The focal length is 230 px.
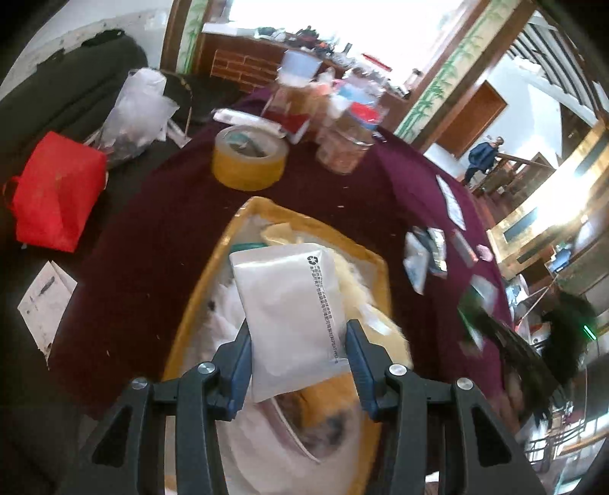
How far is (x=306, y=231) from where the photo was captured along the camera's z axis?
0.277 m

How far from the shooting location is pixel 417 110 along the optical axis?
108.0 centimetres

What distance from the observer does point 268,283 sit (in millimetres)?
110

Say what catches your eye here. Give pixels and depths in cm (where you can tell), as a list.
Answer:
- plastic bag (133, 110): 50.4 cm
- yellow tray (305, 225): 27.2 cm
- red bag (57, 190)
- white soft packet (289, 305): 11.1 cm

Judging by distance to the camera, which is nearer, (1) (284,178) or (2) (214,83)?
(1) (284,178)

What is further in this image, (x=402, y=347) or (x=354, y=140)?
(x=354, y=140)

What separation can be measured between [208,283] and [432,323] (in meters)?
0.327

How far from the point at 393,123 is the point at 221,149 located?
3.986ft

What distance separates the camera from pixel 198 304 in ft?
0.575

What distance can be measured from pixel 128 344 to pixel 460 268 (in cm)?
59.1

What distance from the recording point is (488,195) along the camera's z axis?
2607mm

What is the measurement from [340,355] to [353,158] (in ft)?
1.211

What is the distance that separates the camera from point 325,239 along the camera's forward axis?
28.3cm

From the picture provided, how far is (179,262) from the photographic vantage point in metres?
0.226

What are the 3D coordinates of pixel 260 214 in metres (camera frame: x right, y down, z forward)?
(-0.045, -0.054, 0.258)

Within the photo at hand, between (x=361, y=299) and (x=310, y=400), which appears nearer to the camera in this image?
(x=310, y=400)

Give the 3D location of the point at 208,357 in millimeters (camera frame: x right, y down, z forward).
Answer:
(-78, 80, 175)

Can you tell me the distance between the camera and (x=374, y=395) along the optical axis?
7.0 cm
